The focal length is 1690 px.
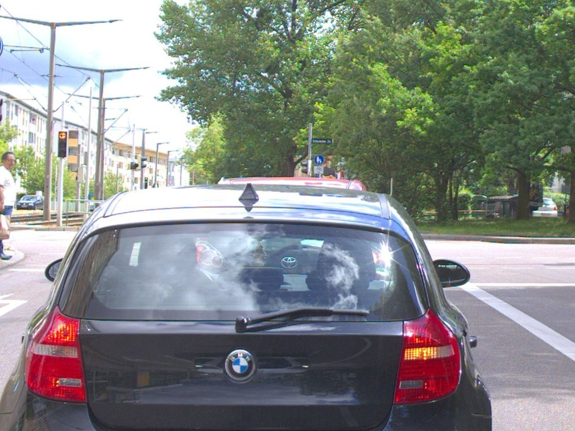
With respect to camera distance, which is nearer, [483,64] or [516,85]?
[516,85]

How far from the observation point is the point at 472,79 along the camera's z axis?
209ft

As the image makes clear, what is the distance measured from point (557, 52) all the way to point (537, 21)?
149 cm

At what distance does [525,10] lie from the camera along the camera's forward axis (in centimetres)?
6181

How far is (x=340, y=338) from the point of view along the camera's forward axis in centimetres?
546

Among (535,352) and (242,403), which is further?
(535,352)

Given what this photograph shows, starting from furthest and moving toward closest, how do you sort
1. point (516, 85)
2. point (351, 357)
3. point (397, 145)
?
point (397, 145) → point (516, 85) → point (351, 357)

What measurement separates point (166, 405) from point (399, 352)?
0.75 metres

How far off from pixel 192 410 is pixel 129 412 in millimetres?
210

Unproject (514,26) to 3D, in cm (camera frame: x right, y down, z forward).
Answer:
(799, -658, 5923)

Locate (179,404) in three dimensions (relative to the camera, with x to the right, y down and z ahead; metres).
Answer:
(-0.34, 0.59, 5.31)

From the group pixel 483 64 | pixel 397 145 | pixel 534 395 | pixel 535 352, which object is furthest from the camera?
pixel 397 145

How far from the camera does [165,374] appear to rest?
5.40 metres

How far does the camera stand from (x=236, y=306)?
6027mm

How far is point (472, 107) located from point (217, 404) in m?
59.2

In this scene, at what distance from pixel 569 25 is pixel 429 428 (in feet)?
169

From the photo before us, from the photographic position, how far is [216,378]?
5341mm

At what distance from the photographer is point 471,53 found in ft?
215

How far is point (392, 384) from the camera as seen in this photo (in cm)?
542

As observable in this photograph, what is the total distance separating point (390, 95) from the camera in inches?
2773

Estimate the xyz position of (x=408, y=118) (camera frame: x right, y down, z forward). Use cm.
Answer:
(475, -379, 6668)

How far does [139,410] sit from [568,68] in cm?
5392

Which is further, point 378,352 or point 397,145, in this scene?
point 397,145
